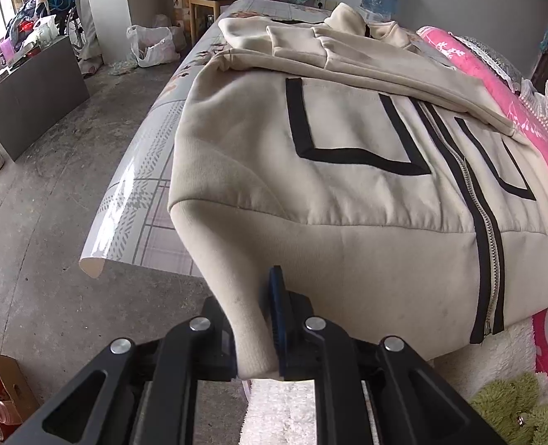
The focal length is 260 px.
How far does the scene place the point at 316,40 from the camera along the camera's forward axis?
266 mm

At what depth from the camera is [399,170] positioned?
0.179 m

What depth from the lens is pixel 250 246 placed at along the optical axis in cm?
12.7

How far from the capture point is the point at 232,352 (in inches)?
2.79

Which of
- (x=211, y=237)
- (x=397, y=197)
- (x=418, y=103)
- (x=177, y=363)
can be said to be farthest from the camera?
(x=418, y=103)

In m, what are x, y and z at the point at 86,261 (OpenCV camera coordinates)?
(-0.123, 0.028, 0.135)

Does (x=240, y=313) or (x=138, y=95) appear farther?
(x=138, y=95)

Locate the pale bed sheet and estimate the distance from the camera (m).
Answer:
[136, 201], 0.149 m

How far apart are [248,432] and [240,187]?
0.171 m

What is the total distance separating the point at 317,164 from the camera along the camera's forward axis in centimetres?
17.1

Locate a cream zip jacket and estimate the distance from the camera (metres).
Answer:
[356,168], 0.173 metres

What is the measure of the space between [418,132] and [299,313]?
0.224 meters

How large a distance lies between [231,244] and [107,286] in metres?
0.631

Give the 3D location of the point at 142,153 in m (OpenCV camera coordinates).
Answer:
(-0.101, -0.053, 0.174)

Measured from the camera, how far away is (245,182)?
0.145 metres

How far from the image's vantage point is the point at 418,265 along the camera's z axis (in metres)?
0.141

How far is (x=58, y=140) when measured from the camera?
805 mm

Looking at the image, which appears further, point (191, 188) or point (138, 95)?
point (138, 95)

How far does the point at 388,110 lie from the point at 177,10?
183.6 cm
